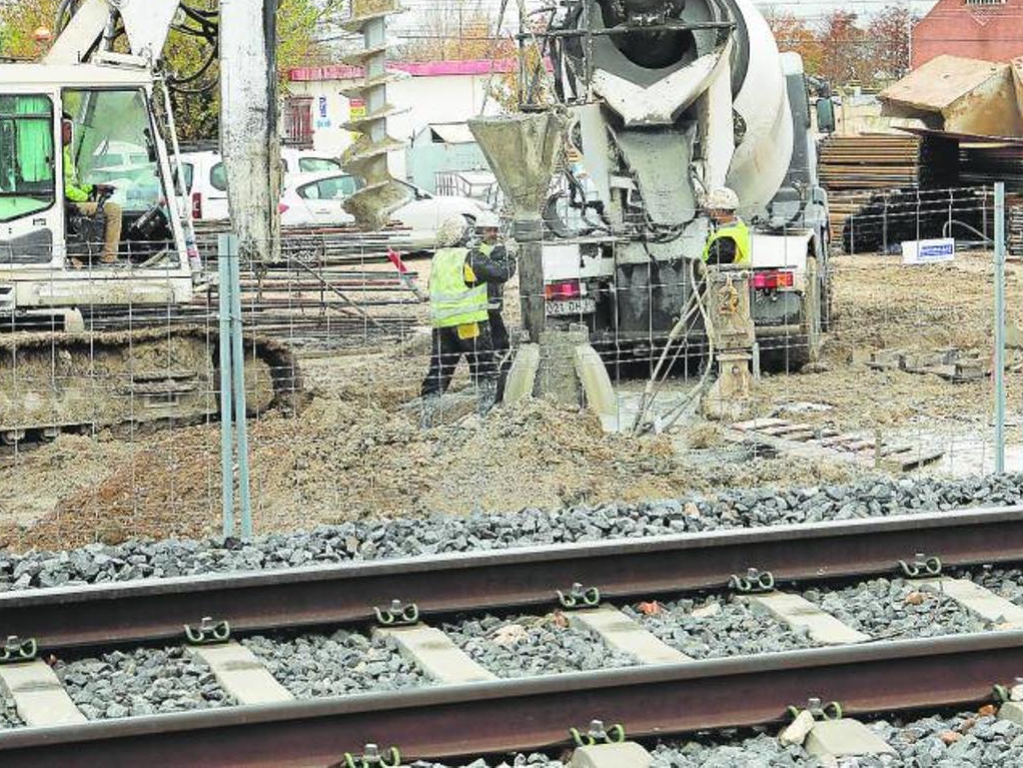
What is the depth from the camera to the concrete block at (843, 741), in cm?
720.3
